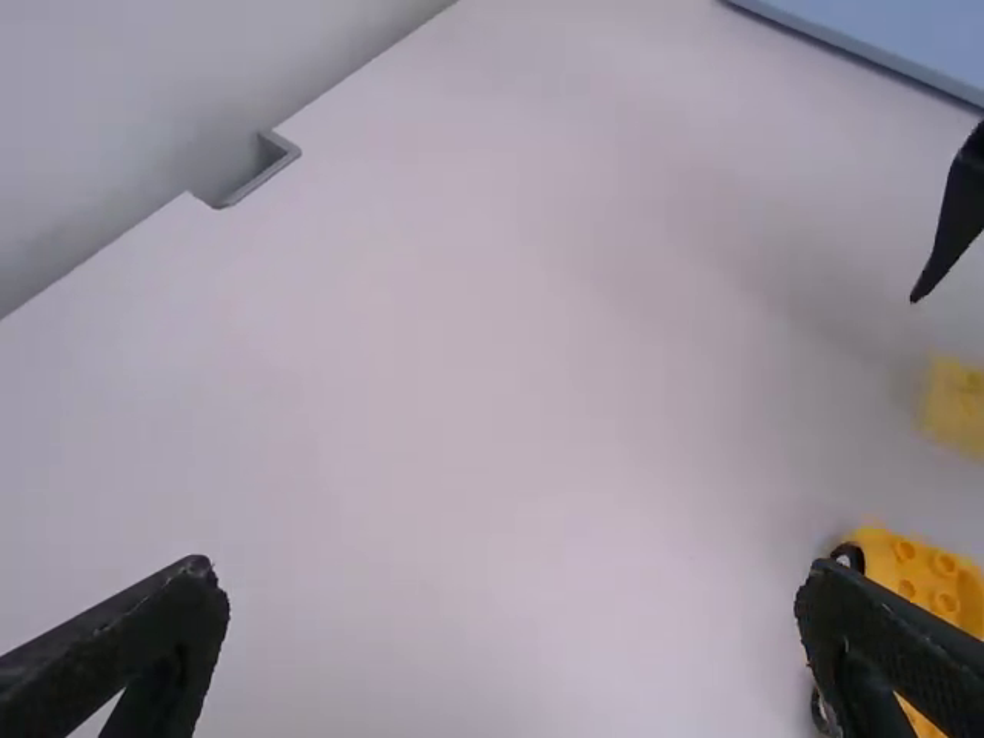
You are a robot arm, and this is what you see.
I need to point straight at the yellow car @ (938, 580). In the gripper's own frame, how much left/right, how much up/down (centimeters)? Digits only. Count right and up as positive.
17.3, -10.6
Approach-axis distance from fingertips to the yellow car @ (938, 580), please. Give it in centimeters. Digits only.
10.8
